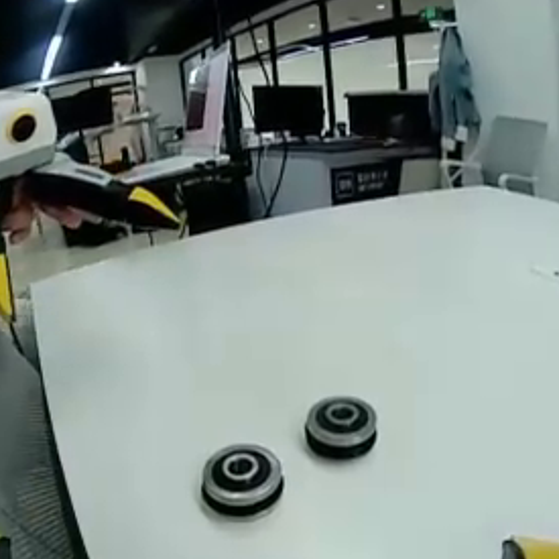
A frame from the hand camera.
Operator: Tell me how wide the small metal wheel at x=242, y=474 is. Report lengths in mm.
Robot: 42 mm
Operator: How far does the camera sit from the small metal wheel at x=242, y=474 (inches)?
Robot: 8.7 in
